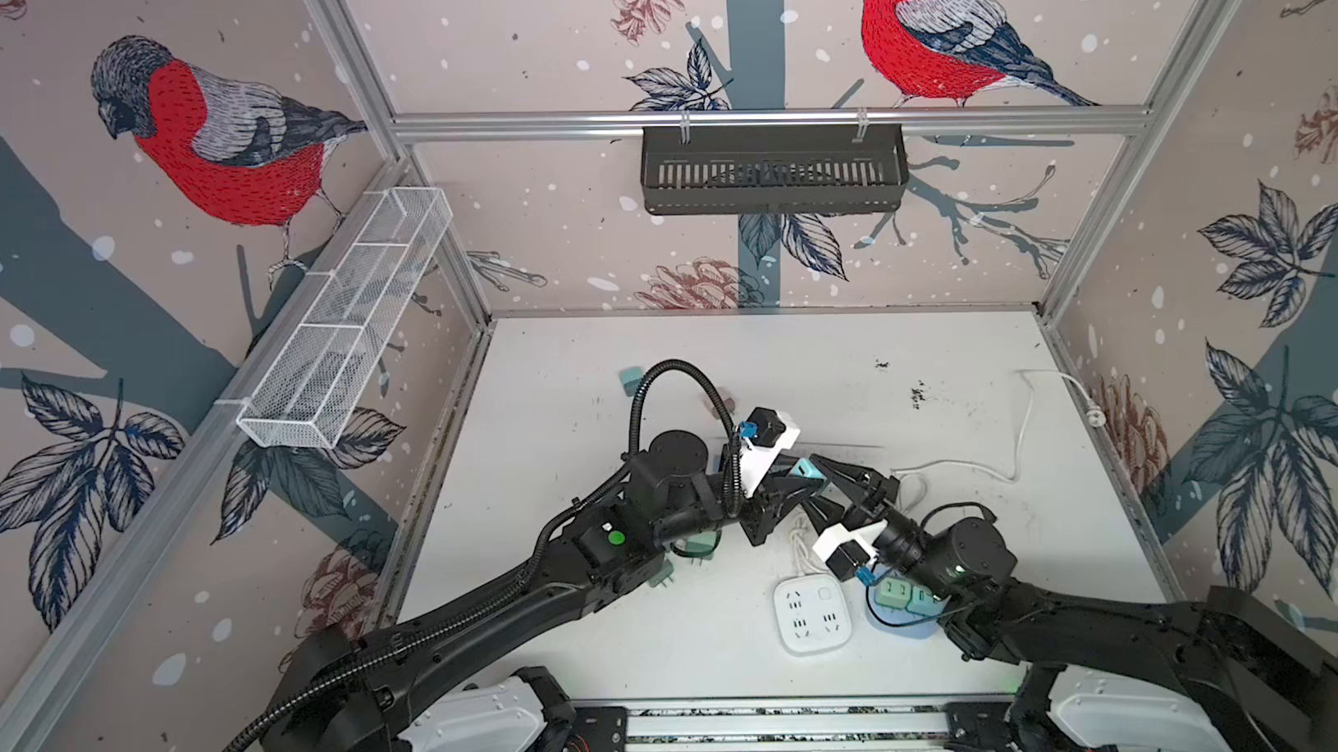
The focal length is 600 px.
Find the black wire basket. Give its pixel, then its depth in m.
(688, 170), 0.955 m
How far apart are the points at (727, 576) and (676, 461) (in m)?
0.402
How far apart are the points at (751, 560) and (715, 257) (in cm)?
59.0
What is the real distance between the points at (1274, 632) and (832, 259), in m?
0.876
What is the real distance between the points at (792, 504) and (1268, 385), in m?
0.608
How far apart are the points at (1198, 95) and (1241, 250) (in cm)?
28.3
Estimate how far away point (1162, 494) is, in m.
0.949
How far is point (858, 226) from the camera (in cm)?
113.9
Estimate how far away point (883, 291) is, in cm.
124.9
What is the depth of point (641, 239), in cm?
114.6
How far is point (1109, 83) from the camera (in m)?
0.911
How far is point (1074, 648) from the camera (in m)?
0.543
